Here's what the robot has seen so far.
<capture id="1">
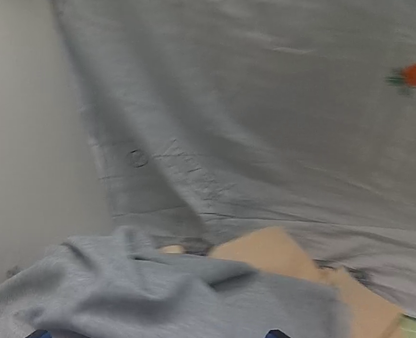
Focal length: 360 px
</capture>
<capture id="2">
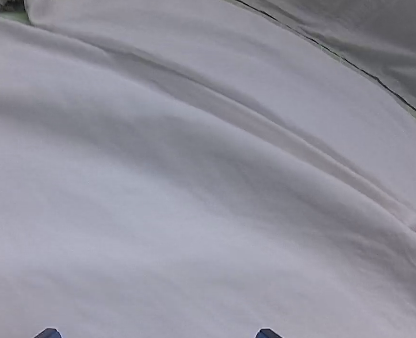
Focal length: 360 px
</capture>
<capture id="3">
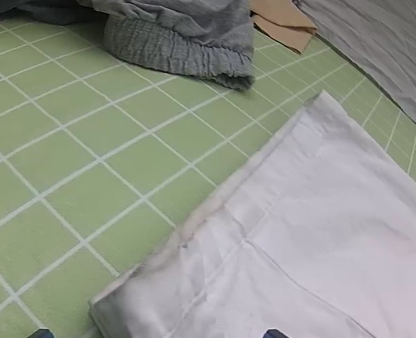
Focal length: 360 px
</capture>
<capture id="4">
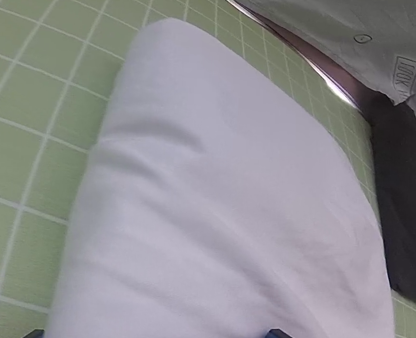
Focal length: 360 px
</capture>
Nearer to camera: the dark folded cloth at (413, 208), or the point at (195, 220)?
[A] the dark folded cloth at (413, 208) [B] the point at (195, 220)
B
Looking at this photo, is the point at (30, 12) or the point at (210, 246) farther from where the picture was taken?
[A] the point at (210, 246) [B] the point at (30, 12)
B
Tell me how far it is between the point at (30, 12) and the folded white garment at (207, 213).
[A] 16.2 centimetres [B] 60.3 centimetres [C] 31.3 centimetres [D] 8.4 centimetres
A
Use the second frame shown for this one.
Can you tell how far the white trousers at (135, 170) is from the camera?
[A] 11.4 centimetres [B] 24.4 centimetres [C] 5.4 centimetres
B
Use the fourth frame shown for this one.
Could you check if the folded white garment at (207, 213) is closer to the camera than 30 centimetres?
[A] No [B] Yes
B
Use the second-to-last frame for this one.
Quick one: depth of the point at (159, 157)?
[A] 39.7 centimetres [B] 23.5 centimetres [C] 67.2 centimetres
B
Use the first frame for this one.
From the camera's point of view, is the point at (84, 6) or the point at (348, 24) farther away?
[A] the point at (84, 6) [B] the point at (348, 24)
A
